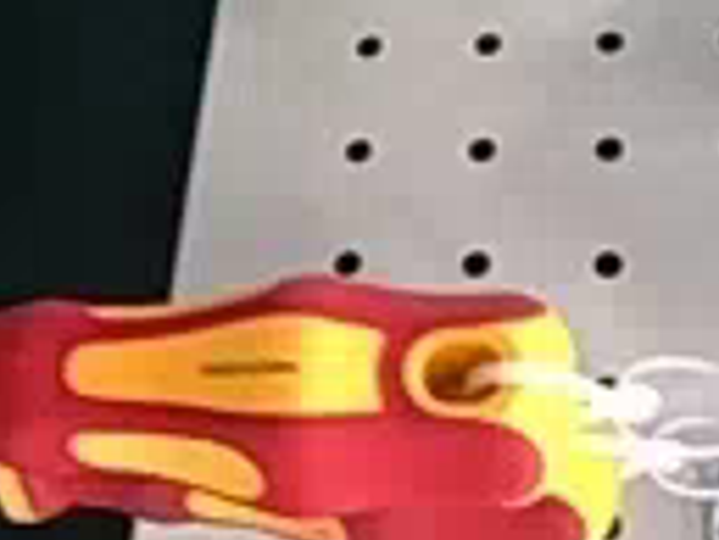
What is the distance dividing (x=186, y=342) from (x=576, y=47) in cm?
16.5

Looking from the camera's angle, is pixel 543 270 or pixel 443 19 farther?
pixel 443 19

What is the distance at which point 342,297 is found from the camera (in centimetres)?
15.3

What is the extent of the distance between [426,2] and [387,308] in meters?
0.16

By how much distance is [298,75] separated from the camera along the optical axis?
0.30m

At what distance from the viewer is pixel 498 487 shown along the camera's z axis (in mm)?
150

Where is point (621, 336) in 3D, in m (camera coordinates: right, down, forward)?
(0.056, 0.014, 0.255)

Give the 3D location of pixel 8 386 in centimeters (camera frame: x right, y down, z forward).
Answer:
(-4.5, 1.5, 15.8)

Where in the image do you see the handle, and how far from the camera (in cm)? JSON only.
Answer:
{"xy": [203, 409], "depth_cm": 15.0}

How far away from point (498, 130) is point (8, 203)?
136 mm

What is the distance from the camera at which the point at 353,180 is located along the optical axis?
0.923 feet

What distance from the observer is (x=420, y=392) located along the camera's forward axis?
147mm

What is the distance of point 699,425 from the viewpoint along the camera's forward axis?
0.778ft

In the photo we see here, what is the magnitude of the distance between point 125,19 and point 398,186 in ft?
0.36

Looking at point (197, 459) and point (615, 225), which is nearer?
point (197, 459)

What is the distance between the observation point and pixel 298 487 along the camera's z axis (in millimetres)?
150

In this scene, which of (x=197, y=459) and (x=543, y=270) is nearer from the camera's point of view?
(x=197, y=459)

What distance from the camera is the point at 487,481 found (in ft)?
0.49
